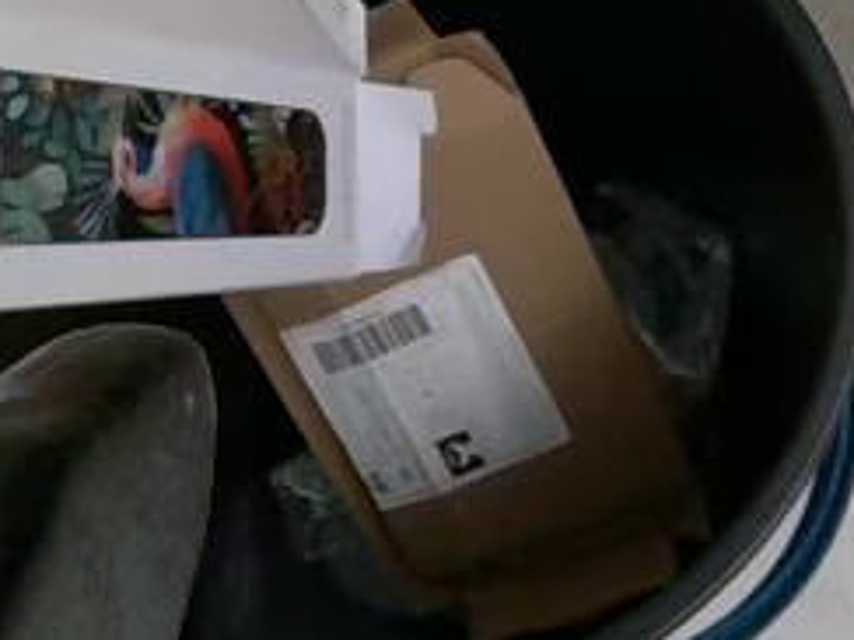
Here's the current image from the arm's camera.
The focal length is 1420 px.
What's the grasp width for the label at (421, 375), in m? About 0.087 meters
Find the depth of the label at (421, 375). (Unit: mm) About 572 millimeters
